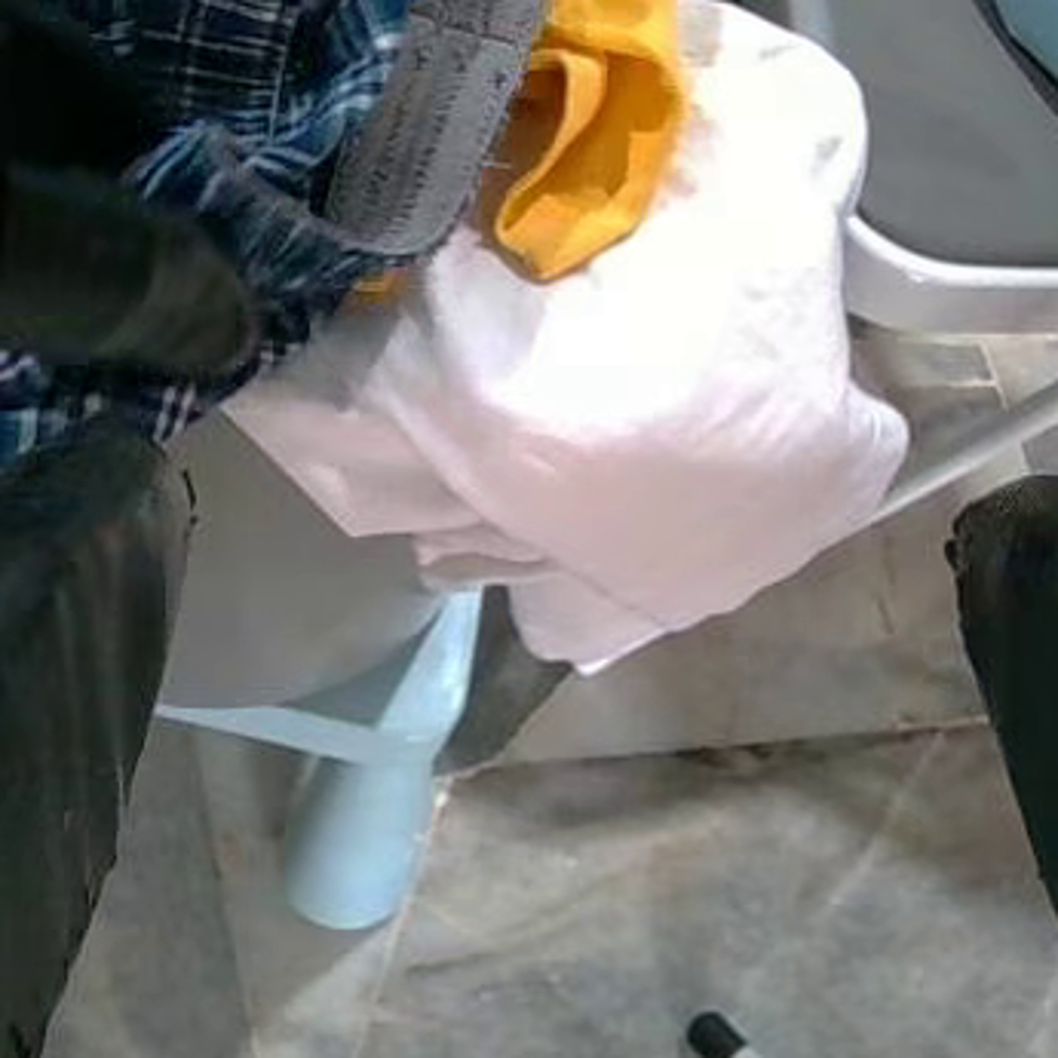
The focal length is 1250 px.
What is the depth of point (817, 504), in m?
0.307
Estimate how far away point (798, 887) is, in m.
0.860
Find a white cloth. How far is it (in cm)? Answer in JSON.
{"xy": [636, 440], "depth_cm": 27.0}
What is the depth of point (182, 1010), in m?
0.732
